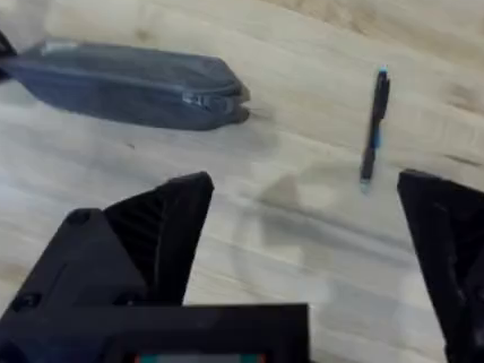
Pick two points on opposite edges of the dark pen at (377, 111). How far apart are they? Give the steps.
Real size ≈ 13.8 cm
Edge pixels: (365, 185), (385, 69)
Size in pixels = sqrt((385 - 365)^2 + (185 - 69)^2) = 118 px
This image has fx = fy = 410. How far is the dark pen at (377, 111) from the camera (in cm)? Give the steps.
Distance from the camera = focal length * real size / size in pixels = 410 * 13.8 / 118 = 47.9 cm
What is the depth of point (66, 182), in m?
0.47
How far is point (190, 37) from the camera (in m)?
0.48
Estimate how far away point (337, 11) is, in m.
0.49
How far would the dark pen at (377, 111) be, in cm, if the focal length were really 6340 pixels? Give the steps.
Distance from the camera = focal length * real size / size in pixels = 6340 * 13.8 / 118 = 741.5 cm
